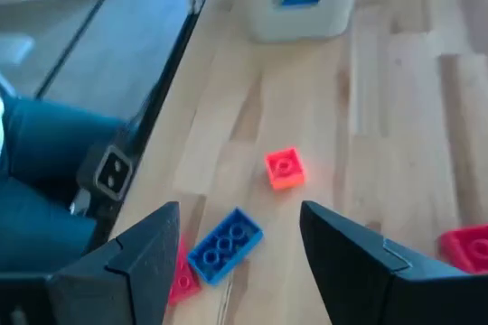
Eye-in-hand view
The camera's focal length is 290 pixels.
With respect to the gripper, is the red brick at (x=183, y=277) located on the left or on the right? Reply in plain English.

Aligning the TCP with the red brick at (x=183, y=277) requires a shift to the left.

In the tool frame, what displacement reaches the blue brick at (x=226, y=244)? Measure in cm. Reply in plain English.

Measured from the fingertips in the end effector's frame, the blue brick at (x=226, y=244) lies 0.2 centimeters left, 10.3 centimeters down and 12.2 centimeters forward.

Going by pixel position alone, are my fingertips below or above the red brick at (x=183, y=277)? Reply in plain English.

In the photo, the fingertips are above the red brick at (x=183, y=277).

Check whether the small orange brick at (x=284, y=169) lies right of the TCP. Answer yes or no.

yes

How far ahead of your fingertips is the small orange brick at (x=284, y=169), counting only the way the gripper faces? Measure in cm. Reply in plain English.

The forward distance from the fingertips along the tool axis to the small orange brick at (x=284, y=169) is 16.5 centimeters.

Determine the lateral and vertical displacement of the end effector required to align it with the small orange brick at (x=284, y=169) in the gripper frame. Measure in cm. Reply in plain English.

To center the small orange brick at (x=284, y=169) on the tool axis, the gripper moves 5.4 centimeters right and 4.8 centimeters down.

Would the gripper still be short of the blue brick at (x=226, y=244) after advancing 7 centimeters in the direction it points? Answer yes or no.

yes

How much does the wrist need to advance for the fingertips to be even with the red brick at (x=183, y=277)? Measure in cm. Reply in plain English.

Depth-wise, along the approach, the red brick at (x=183, y=277) lies in front of the fingers by 10.3 centimeters.

